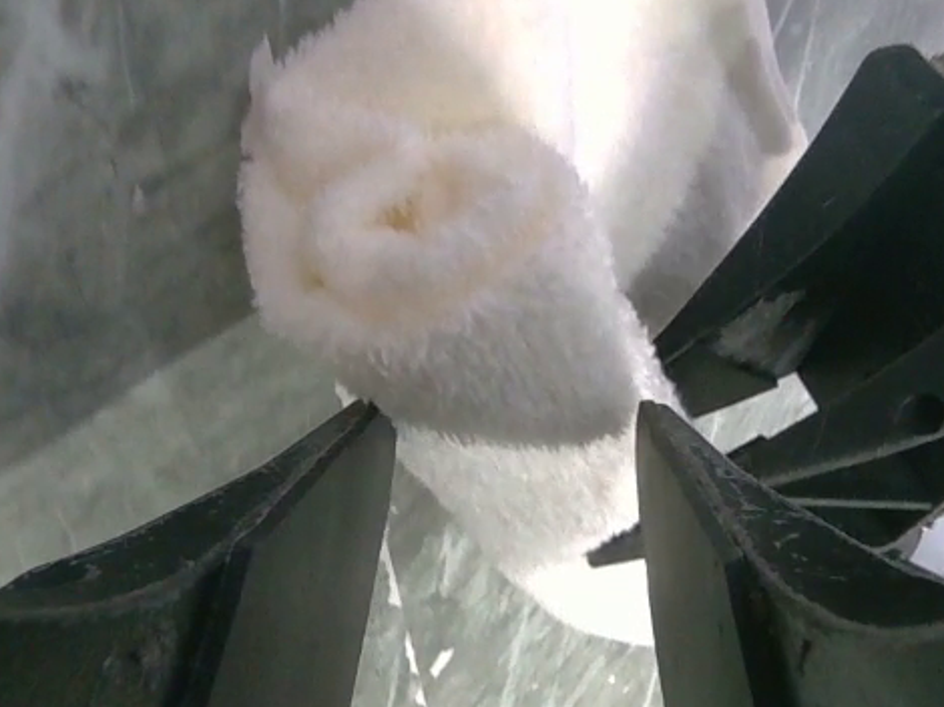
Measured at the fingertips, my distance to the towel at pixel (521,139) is 4.6 centimetres.
